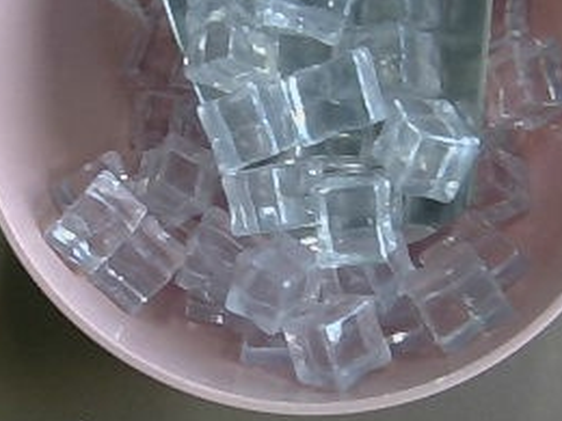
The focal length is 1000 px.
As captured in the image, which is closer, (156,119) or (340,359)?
(340,359)

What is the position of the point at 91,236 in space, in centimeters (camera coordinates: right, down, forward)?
(-6.0, 0.8, 31.3)

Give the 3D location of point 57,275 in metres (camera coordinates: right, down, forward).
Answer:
(-0.067, 0.019, 0.293)

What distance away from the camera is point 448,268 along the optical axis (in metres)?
0.31

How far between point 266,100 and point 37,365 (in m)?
0.15

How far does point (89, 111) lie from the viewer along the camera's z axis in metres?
0.36

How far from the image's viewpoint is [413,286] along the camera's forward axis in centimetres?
31.2

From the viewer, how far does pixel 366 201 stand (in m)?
0.30

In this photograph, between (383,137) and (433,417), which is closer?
(383,137)

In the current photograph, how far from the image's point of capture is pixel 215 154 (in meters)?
0.31

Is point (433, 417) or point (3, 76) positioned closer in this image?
point (3, 76)

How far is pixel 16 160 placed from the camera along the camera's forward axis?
12.16 inches

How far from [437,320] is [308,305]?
1.57 inches

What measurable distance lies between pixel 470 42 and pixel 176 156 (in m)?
0.10

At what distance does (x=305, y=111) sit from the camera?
30.0 centimetres

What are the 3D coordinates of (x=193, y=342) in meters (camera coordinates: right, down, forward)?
(-0.029, 0.044, 0.330)

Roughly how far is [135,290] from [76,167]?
0.175 ft

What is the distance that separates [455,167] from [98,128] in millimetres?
133

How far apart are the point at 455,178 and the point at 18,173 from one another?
13.3 centimetres

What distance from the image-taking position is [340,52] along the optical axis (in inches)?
11.87

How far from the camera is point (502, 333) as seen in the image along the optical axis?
0.29 meters
